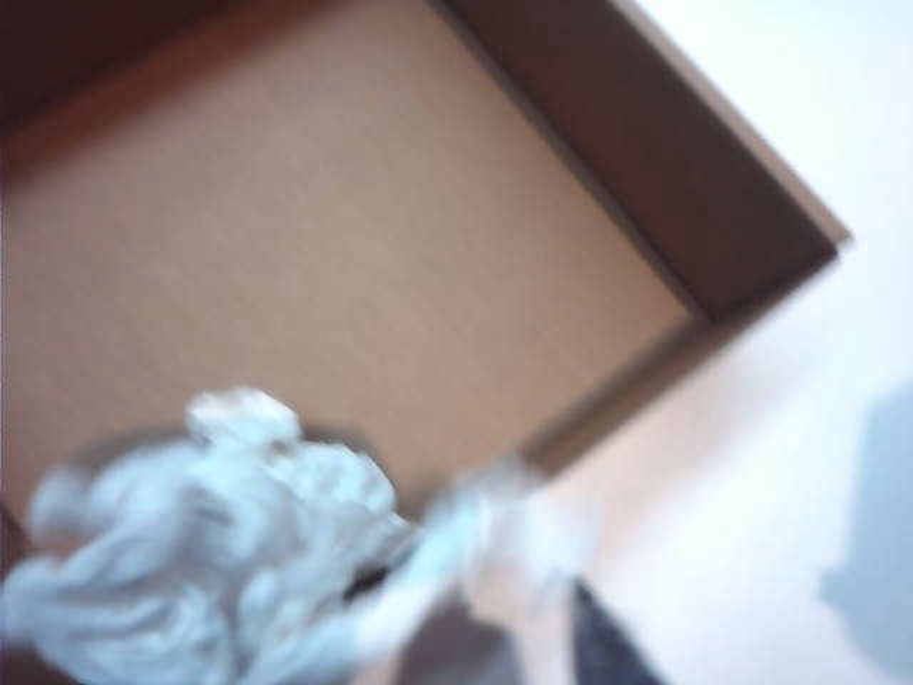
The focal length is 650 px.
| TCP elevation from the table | 8.8 centimetres |
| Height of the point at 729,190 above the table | 4.8 centimetres |
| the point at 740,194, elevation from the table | 5.0 centimetres |
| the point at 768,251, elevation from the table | 4.5 centimetres |
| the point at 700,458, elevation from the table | 0.0 centimetres |
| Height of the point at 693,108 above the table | 5.8 centimetres |
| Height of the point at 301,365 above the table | 0.0 centimetres |
